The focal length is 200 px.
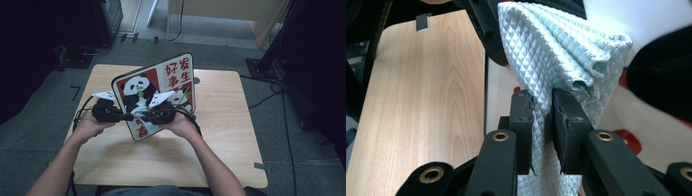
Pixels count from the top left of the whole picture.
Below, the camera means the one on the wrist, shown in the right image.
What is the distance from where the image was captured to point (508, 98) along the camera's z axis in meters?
0.142

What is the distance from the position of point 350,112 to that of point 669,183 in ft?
1.665

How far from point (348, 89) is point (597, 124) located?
0.432 meters

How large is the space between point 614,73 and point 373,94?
31.9cm

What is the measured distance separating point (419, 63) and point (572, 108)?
0.295m

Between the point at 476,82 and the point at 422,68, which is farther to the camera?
the point at 422,68

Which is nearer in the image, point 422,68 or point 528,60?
point 528,60

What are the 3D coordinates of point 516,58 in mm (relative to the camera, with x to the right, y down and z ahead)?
(-1, -18, 89)

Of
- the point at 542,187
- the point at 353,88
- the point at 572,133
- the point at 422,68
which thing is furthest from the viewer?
the point at 353,88

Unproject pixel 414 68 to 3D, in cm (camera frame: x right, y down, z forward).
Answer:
(-16.0, -4.6, 30.3)

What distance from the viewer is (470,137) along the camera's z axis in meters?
0.233

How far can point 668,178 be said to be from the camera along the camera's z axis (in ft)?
0.173

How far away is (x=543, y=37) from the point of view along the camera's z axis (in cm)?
8.2

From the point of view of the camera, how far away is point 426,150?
0.753 ft

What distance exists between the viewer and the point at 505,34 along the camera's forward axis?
0.287 feet

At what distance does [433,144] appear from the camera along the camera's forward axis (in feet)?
0.765

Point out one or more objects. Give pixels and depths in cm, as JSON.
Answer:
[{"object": "pale green quilted cloth", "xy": [560, 56], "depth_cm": 8.2}]

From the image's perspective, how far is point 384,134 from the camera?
0.246 meters
